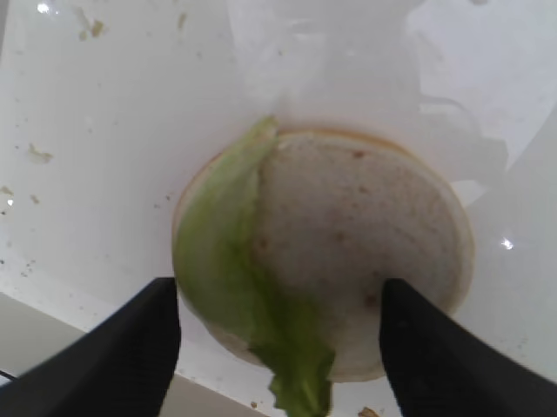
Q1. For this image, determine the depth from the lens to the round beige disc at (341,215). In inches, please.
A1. 4.8 inches

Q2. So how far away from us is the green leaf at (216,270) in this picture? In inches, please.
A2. 5.3 inches

